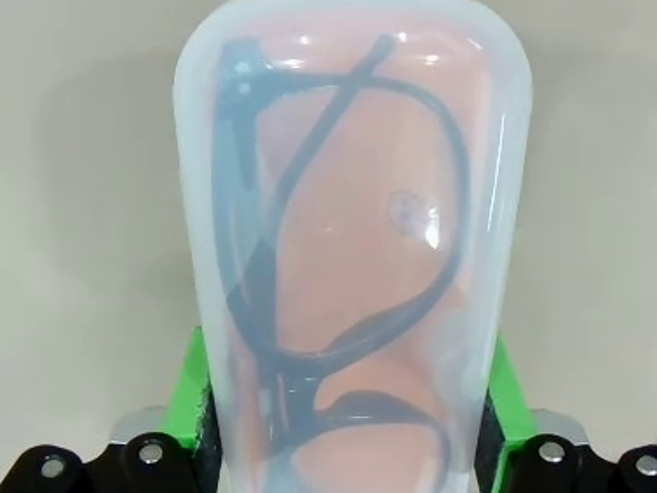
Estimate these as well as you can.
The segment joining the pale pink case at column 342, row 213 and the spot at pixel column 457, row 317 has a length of 30 mm.
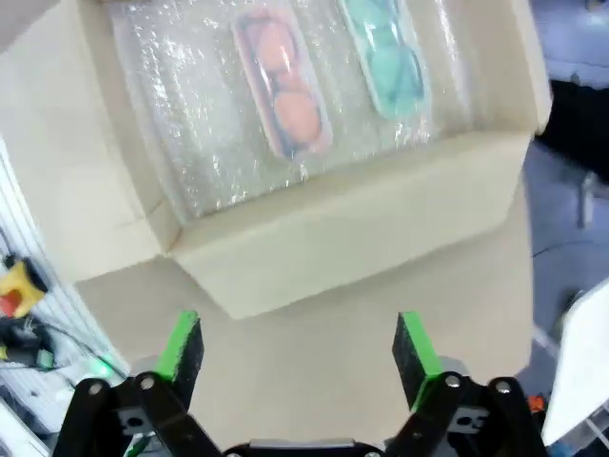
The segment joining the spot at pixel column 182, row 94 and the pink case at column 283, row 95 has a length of 102 mm.
